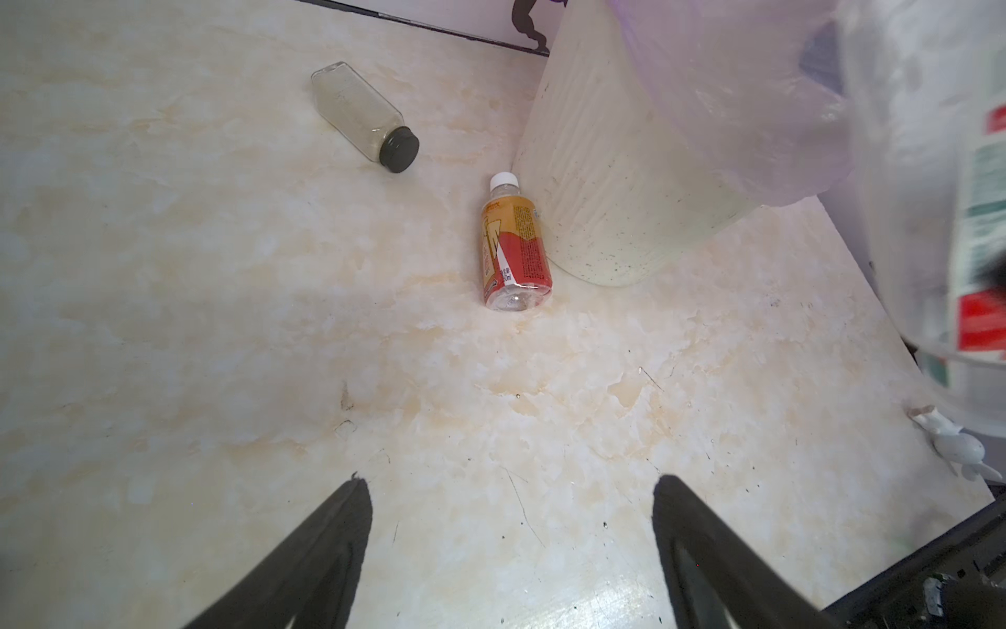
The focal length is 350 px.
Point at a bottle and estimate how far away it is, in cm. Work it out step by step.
Location: (351, 103)
Edge pixels: (345, 136), (382, 96)
Size in pixels = √((382 − 345)² + (136 − 96)²) = 54 px
True size ≈ 5.2 cm
Depth = focal length × true size / size in pixels = 350 × 5.2 / 54 = 33.7 cm
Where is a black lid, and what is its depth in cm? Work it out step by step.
Location: (400, 147)
Edge pixels: (385, 166), (412, 133)
Size in pixels = √((412 − 385)² + (166 − 133)²) = 43 px
True size ≈ 4.0 cm
Depth = focal length × true size / size in pixels = 350 × 4.0 / 43 = 32.6 cm
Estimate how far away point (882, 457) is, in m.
0.431
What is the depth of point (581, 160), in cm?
28.8
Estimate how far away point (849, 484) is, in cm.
39.7
